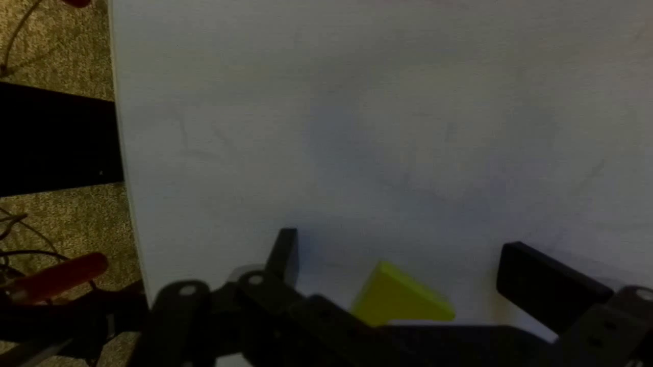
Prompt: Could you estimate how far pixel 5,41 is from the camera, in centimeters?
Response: 94.3 centimeters from the camera.

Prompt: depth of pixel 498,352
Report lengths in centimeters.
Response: Looks like 8.6 centimeters.

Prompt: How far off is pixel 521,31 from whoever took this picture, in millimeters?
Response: Its depth is about 140 millimeters.

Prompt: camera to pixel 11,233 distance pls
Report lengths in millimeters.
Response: Its depth is about 1007 millimeters.

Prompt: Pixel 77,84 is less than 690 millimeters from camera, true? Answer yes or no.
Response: No.

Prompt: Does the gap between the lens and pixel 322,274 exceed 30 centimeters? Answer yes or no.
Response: No.

